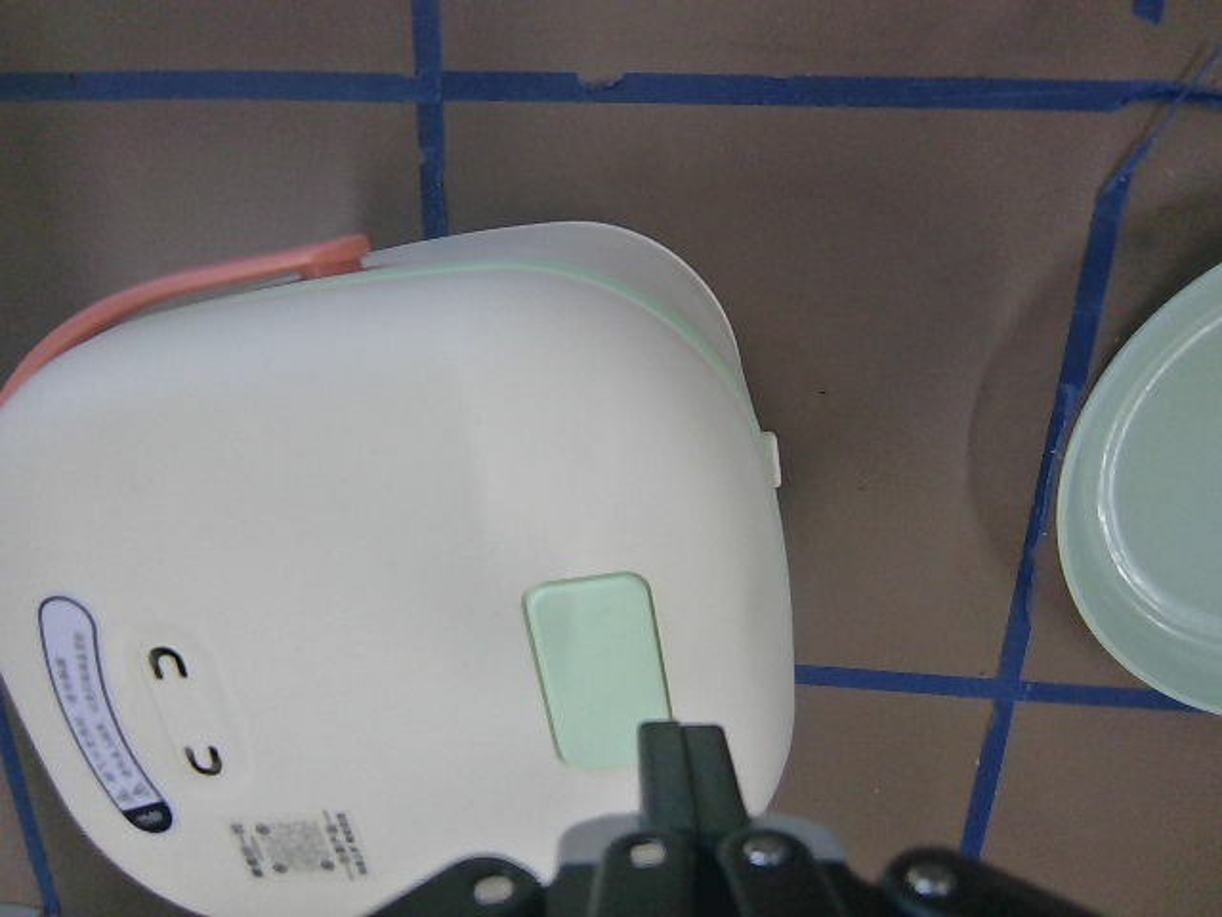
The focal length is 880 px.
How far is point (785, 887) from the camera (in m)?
0.106
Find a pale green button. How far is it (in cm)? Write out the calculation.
Location: (592, 625)
Edge pixels: (541, 681), (661, 661)
Span in the image = √((661 - 541)² + (681 - 661)²) = 122 px
True span ≈ 2.5 cm
Depth = focal length × true span / span in the image = 880 × 2.5 / 122 = 18.0 cm
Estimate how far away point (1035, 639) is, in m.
0.371
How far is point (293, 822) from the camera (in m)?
0.200
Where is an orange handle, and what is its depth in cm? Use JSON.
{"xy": [325, 258], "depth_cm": 19.8}
